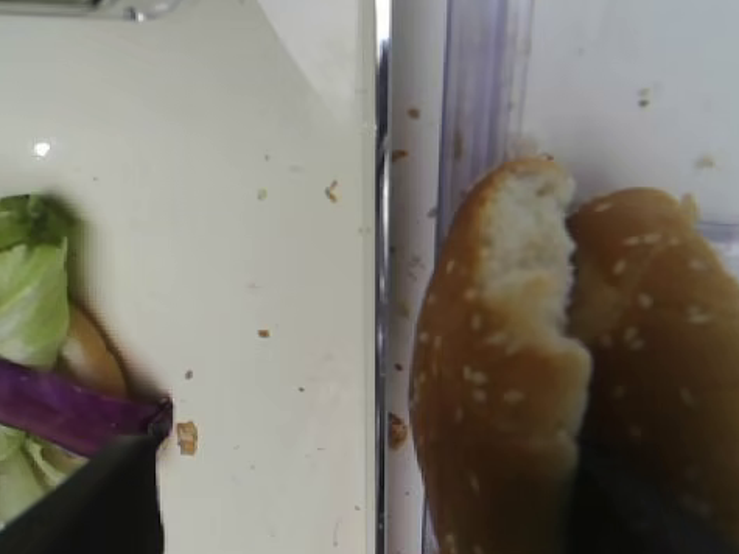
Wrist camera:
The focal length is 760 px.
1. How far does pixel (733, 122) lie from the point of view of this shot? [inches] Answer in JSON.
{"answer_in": 7}
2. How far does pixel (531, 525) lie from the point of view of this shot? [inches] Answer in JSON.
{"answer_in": 4}
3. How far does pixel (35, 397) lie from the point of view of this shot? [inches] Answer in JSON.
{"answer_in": 8}
